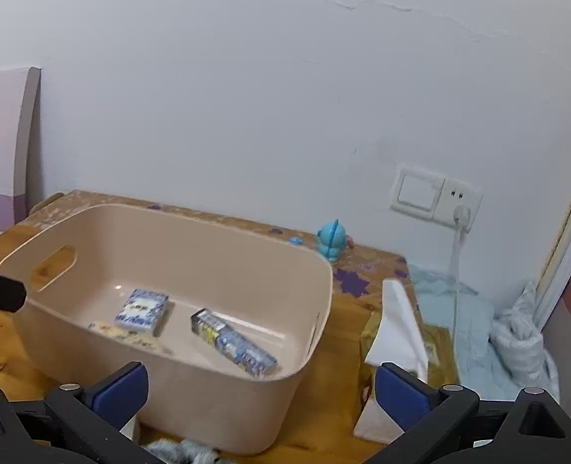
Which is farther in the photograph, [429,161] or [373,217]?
[373,217]

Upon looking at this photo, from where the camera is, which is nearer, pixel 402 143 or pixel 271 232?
pixel 402 143

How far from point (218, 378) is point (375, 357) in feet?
0.574

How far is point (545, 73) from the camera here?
0.532m

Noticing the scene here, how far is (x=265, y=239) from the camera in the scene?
399mm

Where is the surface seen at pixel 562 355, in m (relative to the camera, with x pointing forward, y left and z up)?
(0.569, -0.567, -0.224)

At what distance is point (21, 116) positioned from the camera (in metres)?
0.632

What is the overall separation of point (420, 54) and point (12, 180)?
85.1 cm

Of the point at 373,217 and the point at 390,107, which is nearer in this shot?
the point at 390,107

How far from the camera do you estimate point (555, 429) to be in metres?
0.061

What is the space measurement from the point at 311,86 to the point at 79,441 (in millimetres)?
642

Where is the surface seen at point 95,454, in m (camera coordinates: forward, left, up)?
(0.056, 0.037, -0.042)

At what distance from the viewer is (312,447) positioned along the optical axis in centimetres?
29.8

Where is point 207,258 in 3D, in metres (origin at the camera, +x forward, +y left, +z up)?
(0.420, 0.090, -0.030)

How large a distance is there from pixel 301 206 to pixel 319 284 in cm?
35.0

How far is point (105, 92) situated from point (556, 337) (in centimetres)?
105.6

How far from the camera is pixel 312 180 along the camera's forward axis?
686 mm

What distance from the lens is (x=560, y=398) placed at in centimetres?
52.7

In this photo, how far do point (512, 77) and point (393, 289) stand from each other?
49.5cm

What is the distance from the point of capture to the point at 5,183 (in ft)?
2.147

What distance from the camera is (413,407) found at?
0.326 feet
